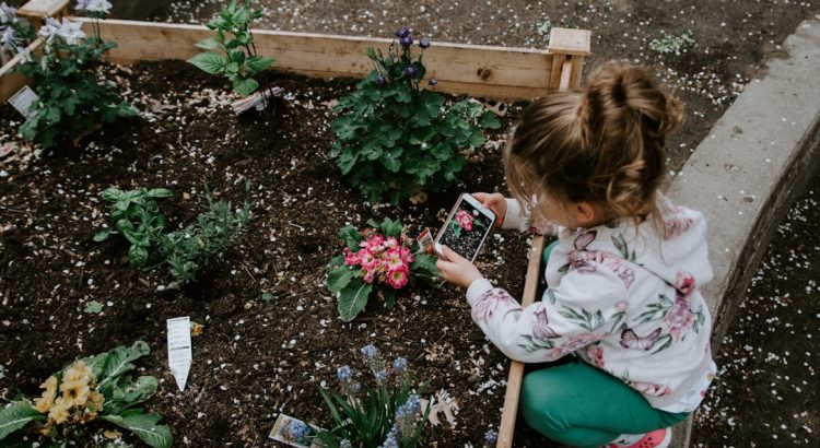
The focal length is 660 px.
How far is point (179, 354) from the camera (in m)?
2.30
